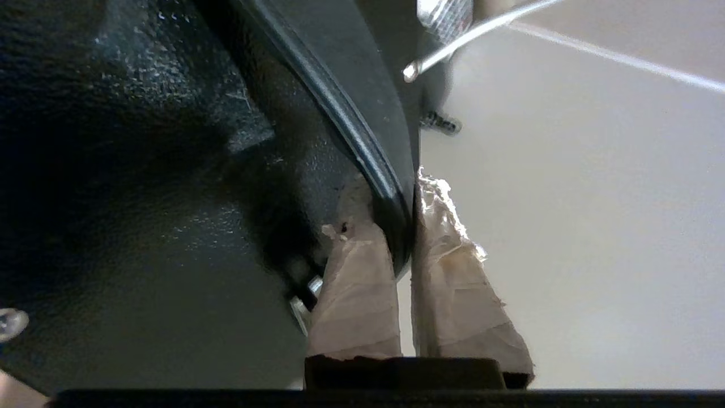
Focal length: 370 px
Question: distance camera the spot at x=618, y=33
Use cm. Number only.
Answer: 35.6

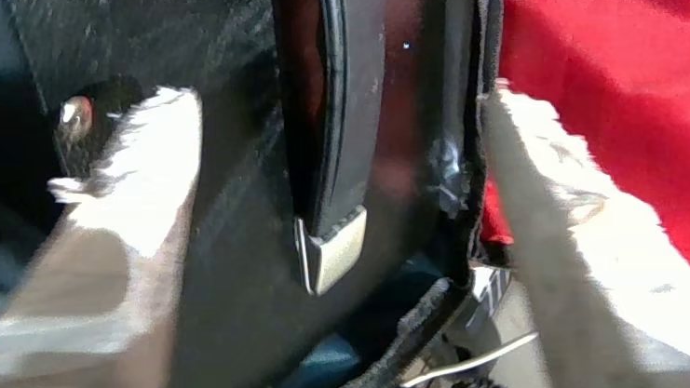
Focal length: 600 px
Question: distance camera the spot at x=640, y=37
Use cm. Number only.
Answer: 25.3

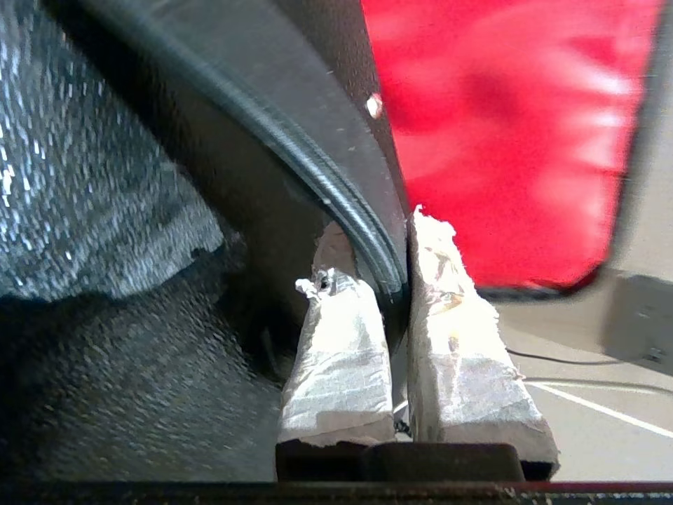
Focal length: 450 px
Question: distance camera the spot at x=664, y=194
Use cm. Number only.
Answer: 29.1

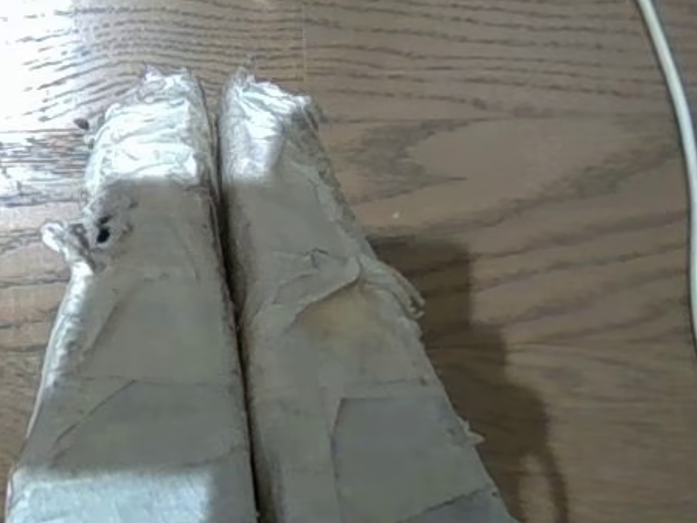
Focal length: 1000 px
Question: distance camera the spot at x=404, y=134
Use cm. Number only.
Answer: 58.9

